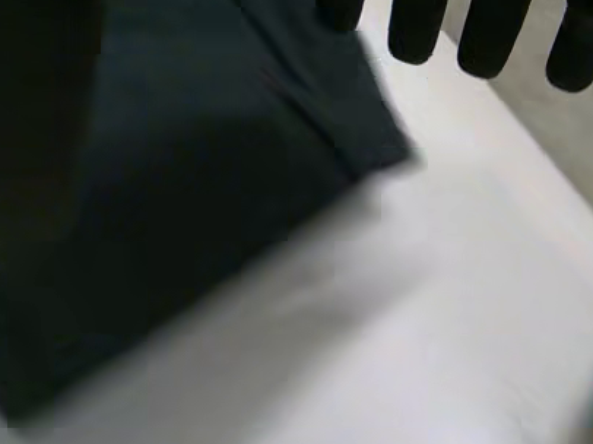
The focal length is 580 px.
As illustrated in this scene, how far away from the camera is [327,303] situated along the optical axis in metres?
0.25

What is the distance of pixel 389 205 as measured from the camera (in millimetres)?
330

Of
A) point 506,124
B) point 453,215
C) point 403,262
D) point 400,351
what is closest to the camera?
point 400,351

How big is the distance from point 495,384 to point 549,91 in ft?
1.32

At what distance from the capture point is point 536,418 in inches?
11.95

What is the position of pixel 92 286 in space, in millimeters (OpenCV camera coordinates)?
(-64, 21, 186)

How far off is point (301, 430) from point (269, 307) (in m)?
0.05

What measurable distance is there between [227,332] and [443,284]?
0.508 feet

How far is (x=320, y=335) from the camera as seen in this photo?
0.779ft

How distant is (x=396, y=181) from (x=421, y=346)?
115mm

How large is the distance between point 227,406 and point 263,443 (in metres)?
0.02

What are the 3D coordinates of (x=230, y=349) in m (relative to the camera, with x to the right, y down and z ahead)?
(-0.023, 0.045, 0.206)

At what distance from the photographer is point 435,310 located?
0.987ft

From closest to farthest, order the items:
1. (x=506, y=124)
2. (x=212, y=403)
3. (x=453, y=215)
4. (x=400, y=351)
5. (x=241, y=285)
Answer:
1. (x=212, y=403)
2. (x=241, y=285)
3. (x=400, y=351)
4. (x=453, y=215)
5. (x=506, y=124)

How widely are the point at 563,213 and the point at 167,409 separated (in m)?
0.48

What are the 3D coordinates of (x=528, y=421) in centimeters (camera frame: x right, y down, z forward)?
(12.2, 10.5, 29.8)

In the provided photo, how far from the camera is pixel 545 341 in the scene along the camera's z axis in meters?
0.36

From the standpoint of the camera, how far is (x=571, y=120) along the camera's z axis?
22.97 inches

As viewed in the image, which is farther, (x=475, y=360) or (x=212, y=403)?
(x=475, y=360)

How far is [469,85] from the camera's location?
58.4cm

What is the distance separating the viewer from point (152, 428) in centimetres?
17.3

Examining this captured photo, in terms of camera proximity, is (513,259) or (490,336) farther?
(513,259)

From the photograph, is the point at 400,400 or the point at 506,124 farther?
the point at 506,124
